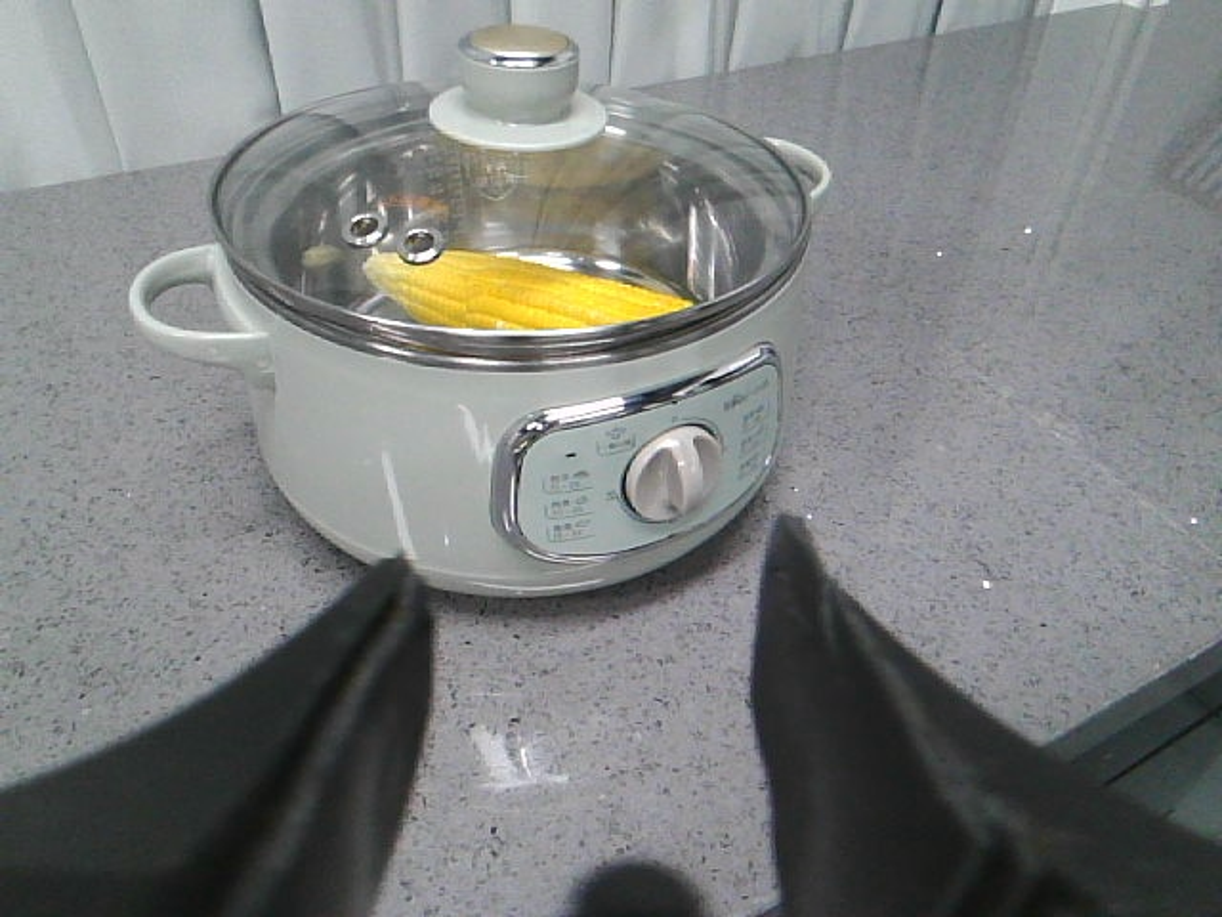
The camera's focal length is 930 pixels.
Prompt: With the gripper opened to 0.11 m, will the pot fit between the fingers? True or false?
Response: False.

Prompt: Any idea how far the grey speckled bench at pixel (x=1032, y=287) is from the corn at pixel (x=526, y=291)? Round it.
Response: About 0.36 m.

